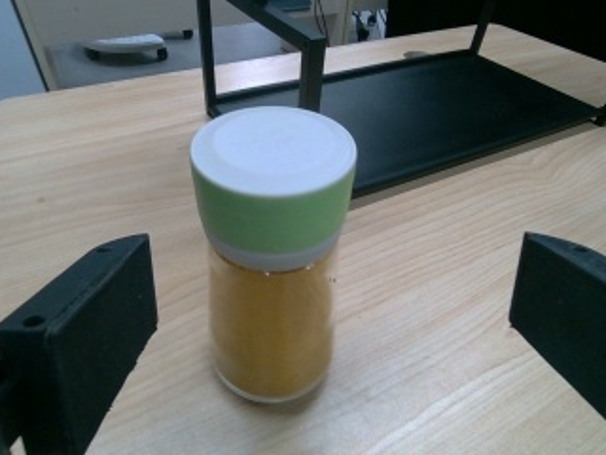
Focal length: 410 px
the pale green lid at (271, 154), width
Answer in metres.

0.06 m

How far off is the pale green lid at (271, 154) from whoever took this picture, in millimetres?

154 mm

